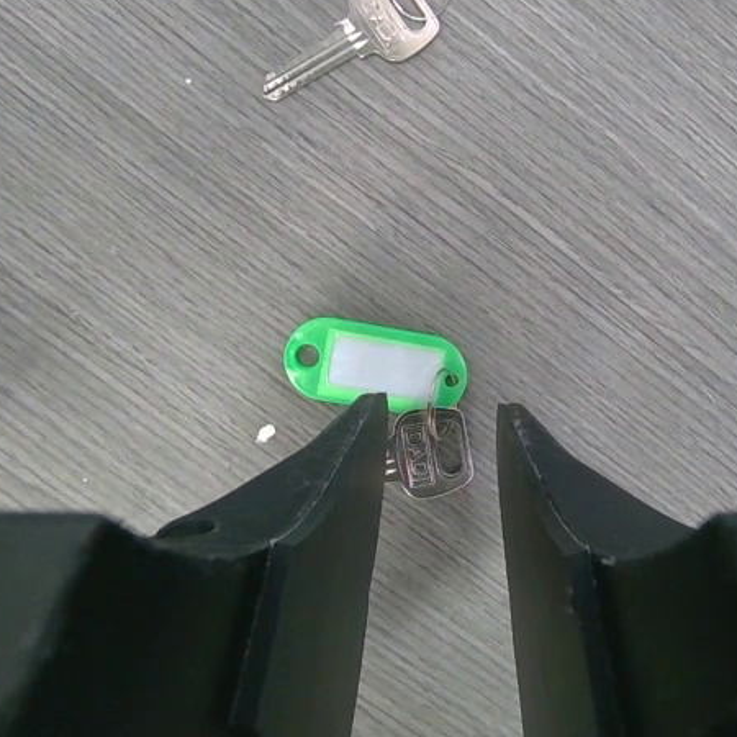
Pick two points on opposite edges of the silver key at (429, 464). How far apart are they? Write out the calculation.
Actual size ≈ 2.4 cm
Endpoints: (424, 409), (432, 497)
Size in the image = √((432 − 424)² + (497 − 409)²) = 88 px
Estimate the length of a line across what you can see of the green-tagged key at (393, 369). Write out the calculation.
Actual size ≈ 4.8 cm
Endpoints: (285, 351), (465, 382)
Size in the image = √((465 − 285)² + (382 − 351)²) = 183 px
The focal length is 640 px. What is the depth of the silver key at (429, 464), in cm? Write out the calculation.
Depth = focal length × actual size ÷ size in the image = 640 × 2.4 ÷ 88 = 17.5 cm
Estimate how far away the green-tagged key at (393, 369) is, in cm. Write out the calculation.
Depth = focal length × actual size ÷ size in the image = 640 × 4.8 ÷ 183 = 16.8 cm
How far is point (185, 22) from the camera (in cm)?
17.0
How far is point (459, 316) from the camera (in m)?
0.177
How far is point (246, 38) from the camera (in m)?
0.172
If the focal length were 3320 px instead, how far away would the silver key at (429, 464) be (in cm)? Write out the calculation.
Depth = focal length × actual size ÷ size in the image = 3320 × 2.4 ÷ 88 = 90.5 cm
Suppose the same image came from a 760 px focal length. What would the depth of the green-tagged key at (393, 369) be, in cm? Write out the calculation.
Depth = focal length × actual size ÷ size in the image = 760 × 4.8 ÷ 183 = 19.9 cm
